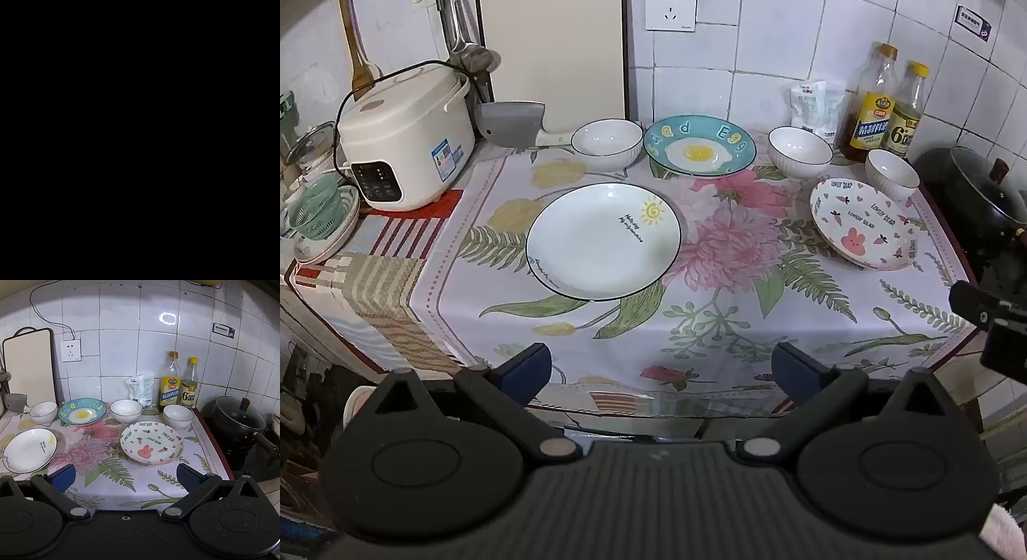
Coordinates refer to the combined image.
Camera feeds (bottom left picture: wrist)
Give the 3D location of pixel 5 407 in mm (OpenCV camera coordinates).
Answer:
(-695, -79, 615)

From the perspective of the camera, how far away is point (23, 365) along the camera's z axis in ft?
1.769

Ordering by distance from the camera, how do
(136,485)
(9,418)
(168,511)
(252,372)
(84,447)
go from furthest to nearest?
(252,372) > (9,418) > (84,447) > (136,485) > (168,511)

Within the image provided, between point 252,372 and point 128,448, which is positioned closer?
point 128,448

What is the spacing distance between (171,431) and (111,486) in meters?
0.275

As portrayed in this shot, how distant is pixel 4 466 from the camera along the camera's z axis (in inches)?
13.26

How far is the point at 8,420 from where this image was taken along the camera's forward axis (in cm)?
55.1

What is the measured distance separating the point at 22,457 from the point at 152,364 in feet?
1.982

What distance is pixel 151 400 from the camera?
0.683 m

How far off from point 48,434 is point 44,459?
97 millimetres

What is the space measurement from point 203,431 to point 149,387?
0.936 ft

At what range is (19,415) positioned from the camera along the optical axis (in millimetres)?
579

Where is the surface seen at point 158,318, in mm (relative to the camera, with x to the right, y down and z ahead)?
(81, -389, 526)

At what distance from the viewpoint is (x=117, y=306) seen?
488mm

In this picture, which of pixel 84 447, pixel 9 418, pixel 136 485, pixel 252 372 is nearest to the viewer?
pixel 136 485

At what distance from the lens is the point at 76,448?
18.68 inches

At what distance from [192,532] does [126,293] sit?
26.00 inches

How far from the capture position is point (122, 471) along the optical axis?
1.393ft

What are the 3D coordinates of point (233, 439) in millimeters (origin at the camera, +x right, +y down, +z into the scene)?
(366, 70, 546)

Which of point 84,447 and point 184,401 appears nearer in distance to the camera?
point 84,447

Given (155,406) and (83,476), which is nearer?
(83,476)

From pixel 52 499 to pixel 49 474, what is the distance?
0.404 metres

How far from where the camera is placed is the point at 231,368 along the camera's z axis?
2.138 ft
